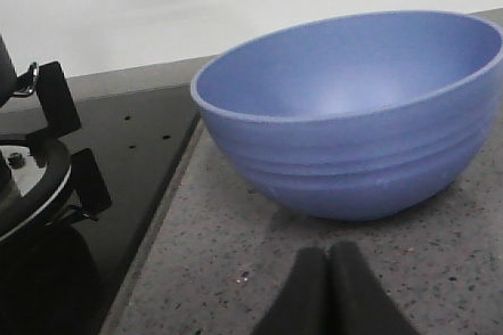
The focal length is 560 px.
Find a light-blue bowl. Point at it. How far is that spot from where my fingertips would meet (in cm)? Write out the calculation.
Where the fingertips would meet: at (335, 285), depth ≈ 11.7 cm
Light-blue bowl: at (354, 116), depth ≈ 19.9 cm
Ahead = object depth - fingertip depth = 19.9 - 11.7 = 8.2 cm
Right of the fingertips ≈ 0.7 cm
Down from the fingertips ≈ -3.8 cm
Distance = sqrt(ahead^2 + right^2 + down^2) = sqrt(8.2^2 + 0.7^2 + (-3.8)^2) = 9.1 cm
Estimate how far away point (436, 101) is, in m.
0.204
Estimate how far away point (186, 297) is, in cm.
23.8
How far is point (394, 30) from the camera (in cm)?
32.1
